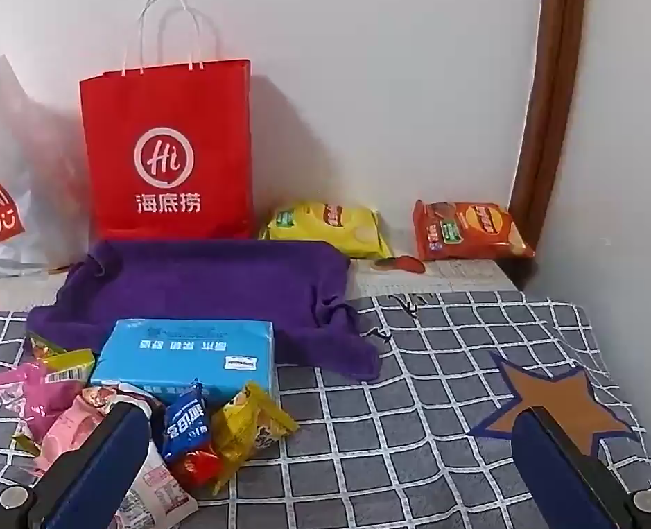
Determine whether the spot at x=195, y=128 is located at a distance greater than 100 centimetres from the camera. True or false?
False.
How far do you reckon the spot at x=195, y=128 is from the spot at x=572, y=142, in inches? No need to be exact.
22 inches.
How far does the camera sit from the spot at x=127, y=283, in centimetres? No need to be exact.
53 centimetres.
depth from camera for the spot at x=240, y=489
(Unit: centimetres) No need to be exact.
29 centimetres.
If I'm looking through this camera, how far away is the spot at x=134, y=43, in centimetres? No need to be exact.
53 centimetres.
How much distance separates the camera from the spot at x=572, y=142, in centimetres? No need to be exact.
59 centimetres.
